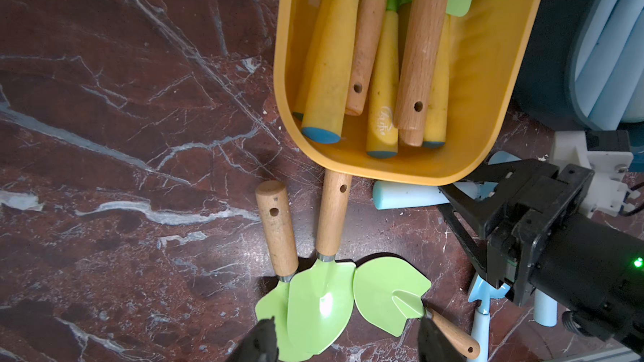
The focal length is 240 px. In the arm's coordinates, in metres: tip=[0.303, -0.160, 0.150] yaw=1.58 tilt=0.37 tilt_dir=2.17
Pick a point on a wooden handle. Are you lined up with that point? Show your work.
Wooden handle: at (271, 192)
Where the gripper would land: (299, 211)
Gap right in the picture ≈ -0.024 m
Gap up in the picture ≈ 0.028 m
Picture right, in the arm's axes = (cos(yaw), sin(yaw)) = (cos(1.58), sin(1.58)) = (-0.009, 1.000)
Picture up, in the arm's axes = (-sin(yaw), cos(yaw)) = (-1.000, -0.009)
Move = gap right × picture right + gap up × picture up = -0.024 × (-0.009, 1.000) + 0.028 × (-1.000, -0.009) = (-0.028, -0.024) m
Target = tip + move = (0.303, -0.160) + (-0.028, -0.024) = (0.275, -0.184) m
Length of the move = √((-0.028)² + (-0.024)²) = 0.037 m
Lined up (within 0.02 m)? 0.037 ≥ 0.02, so no
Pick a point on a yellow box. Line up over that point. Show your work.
Yellow box: at (490, 36)
Where the gripper would land: (299, 211)
Gap right in the picture ≈ 0.151 m
Gap up in the picture ≈ 0.136 m
Picture right, in the arm's axes = (cos(yaw), sin(yaw)) = (cos(1.58), sin(1.58)) = (-0.009, 1.000)
Picture up, in the arm's axes = (-sin(yaw), cos(yaw)) = (-1.000, -0.009)
Move = gap right × picture right + gap up × picture up = 0.151 × (-0.009, 1.000) + 0.136 × (-1.000, -0.009) = (-0.137, 0.150) m
Target = tip + move = (0.303, -0.160) + (-0.137, 0.150) = (0.166, -0.010) m
Length of the move = √((-0.137)² + 0.150²) = 0.203 m
Lined up before moving (within 0.02 m)? 0.203 ≥ 0.02, so no
